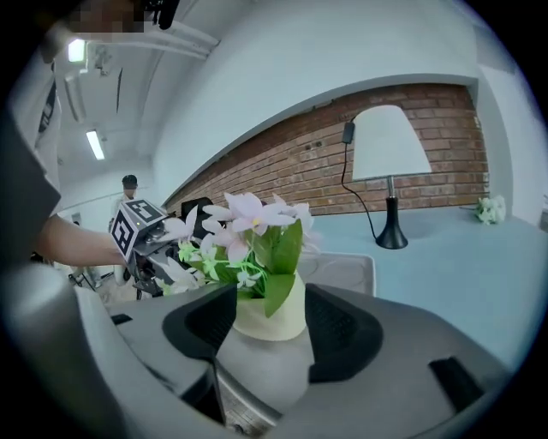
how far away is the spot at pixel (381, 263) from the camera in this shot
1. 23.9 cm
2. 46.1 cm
1

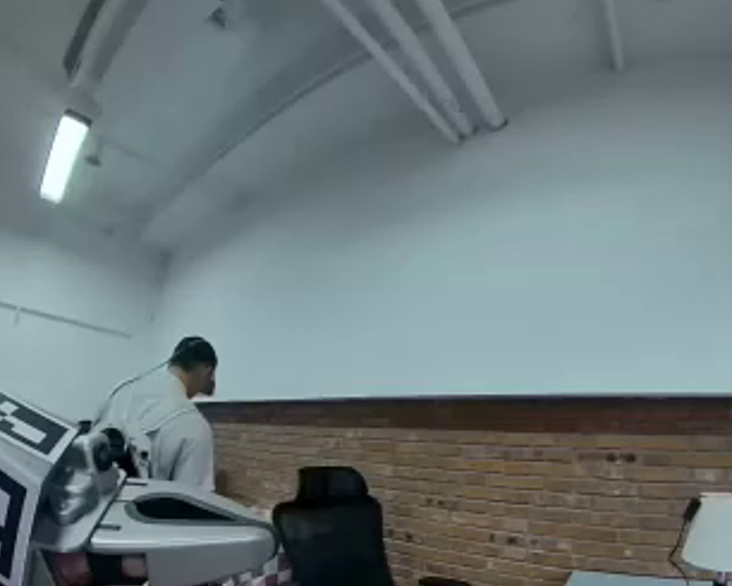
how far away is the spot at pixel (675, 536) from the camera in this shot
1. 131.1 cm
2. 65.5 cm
2

